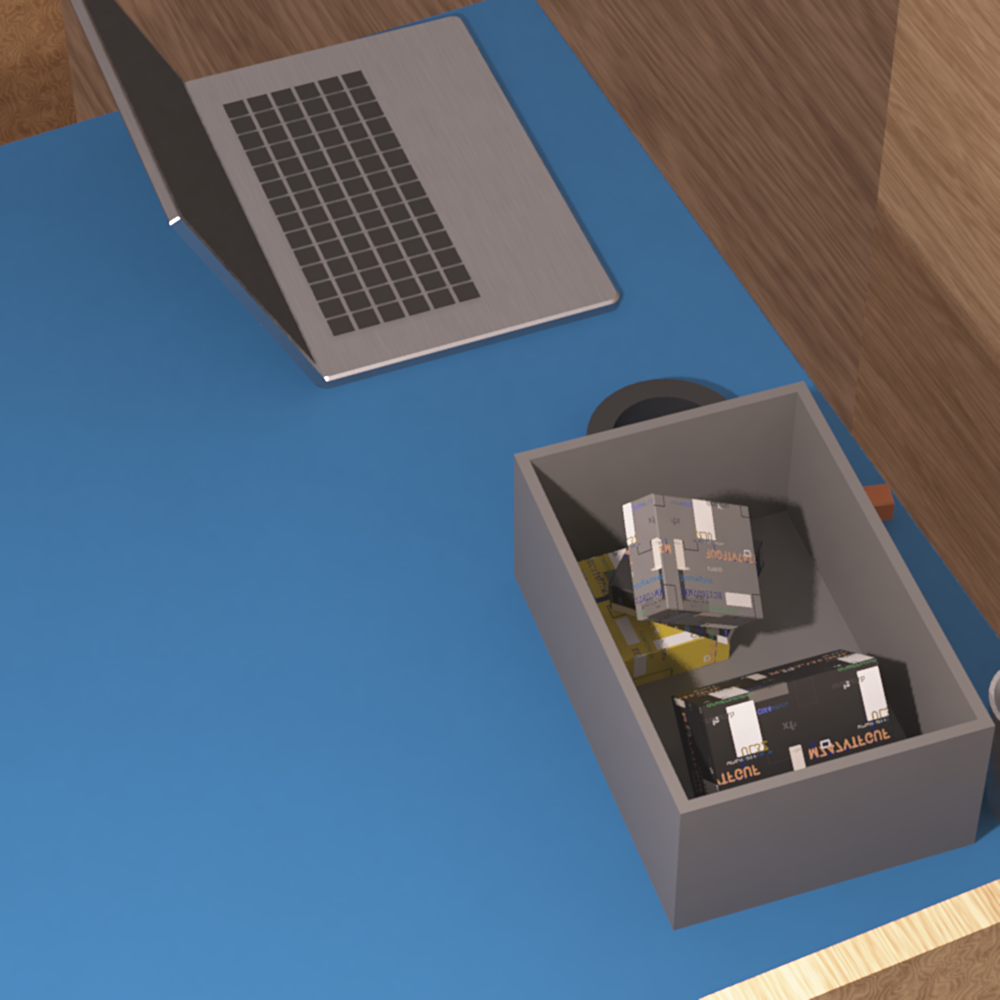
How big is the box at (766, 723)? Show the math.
Physical span: about 13.0 cm
Opposite edges: (682, 746), (883, 692)
Span in pixels = sqrt((883 - 682)^2 + (746 - 692)^2) = 208 px
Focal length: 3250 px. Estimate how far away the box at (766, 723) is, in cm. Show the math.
Depth = focal length * physical span / span in pixels = 3250 * 13.0 / 208 = 203.1 cm
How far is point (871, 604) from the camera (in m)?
2.073
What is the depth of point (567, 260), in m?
2.350
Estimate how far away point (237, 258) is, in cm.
222.4
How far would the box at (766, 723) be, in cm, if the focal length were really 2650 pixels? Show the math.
Depth = focal length * physical span / span in pixels = 2650 * 13.0 / 208 = 165.6 cm
